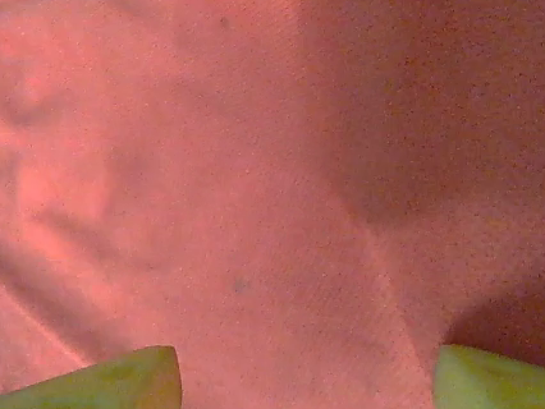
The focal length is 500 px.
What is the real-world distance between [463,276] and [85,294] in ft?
0.61

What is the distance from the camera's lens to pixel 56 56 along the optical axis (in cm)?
18.9

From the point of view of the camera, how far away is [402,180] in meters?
0.10

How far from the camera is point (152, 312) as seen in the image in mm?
193

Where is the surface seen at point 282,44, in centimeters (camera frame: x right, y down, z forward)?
(0.2, -3.6, 11.2)

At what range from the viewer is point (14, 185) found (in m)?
0.26

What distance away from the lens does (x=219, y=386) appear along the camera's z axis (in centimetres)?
17.4

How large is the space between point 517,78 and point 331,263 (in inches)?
2.37

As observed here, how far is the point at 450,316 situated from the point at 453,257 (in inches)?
0.53

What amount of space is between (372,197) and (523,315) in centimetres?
3.7

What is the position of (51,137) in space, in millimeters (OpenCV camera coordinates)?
(-92, -28, 212)

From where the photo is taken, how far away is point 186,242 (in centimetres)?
16.3

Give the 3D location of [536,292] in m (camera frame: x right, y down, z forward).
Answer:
(0.048, 0.016, 0.088)

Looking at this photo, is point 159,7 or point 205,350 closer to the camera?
point 159,7

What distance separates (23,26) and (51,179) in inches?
2.54

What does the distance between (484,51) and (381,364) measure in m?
0.07

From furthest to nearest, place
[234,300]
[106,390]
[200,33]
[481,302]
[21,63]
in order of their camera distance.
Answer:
[21,63], [234,300], [200,33], [481,302], [106,390]

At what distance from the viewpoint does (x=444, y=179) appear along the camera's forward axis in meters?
0.09

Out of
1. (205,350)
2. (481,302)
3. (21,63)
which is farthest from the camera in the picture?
(21,63)

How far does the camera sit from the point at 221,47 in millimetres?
126

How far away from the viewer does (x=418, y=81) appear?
3.62 inches

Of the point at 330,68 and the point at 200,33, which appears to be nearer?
the point at 330,68

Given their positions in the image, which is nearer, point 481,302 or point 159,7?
point 481,302
